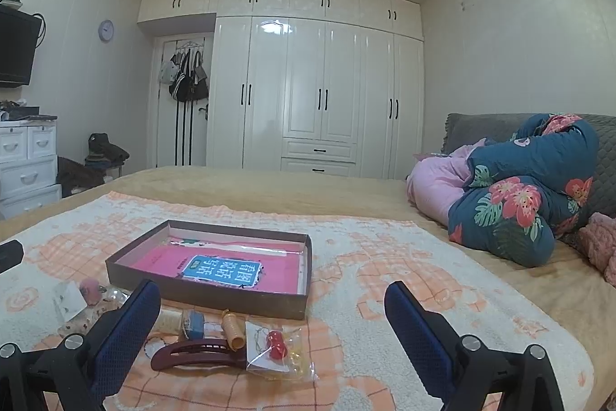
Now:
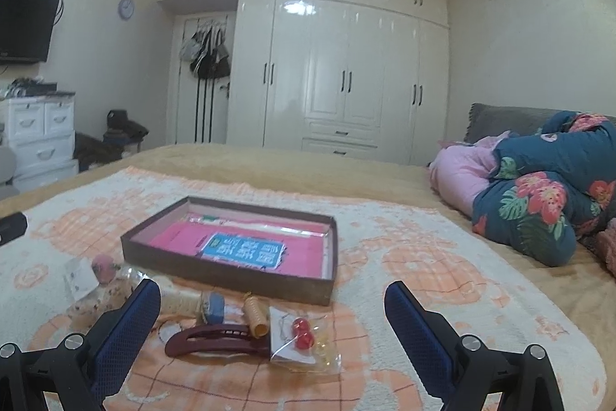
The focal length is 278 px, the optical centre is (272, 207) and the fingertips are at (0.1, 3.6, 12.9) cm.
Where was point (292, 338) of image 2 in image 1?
[267, 349]
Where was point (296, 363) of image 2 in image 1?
[271, 372]
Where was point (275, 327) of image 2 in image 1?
[251, 340]
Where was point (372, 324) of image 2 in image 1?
[345, 335]
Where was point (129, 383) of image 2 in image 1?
[119, 395]
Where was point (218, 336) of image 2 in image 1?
[200, 350]
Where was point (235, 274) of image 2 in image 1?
[215, 293]
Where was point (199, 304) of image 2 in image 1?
[180, 322]
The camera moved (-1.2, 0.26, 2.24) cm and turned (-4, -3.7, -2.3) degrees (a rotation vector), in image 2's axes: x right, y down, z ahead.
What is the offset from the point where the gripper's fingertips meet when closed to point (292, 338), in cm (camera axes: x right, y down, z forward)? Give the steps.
In image 1: (267, 349)
Lens distortion: too large to triangulate
Depth ≈ 22.0 cm
Right of the camera ≈ 1.8 cm
Down from the camera ≈ 11.3 cm
From the fingertips = (right, down, depth) - fingertips = (1.8, 11.3, 22.0) - (0.1, 3.6, 12.9) = (1.7, 7.7, 9.1) cm
Would the fingertips close on that exact spot? no
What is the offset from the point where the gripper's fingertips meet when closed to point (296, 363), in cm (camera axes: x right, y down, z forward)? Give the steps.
In image 1: (271, 372)
Lens distortion: too large to triangulate
Depth ≈ 19.8 cm
Right of the camera ≈ 1.9 cm
Down from the camera ≈ 12.7 cm
From the fingertips = (right, down, depth) - fingertips = (1.9, 12.7, 19.8) - (0.1, 3.6, 12.9) = (1.8, 9.1, 6.9) cm
Would the fingertips close on that exact spot? no
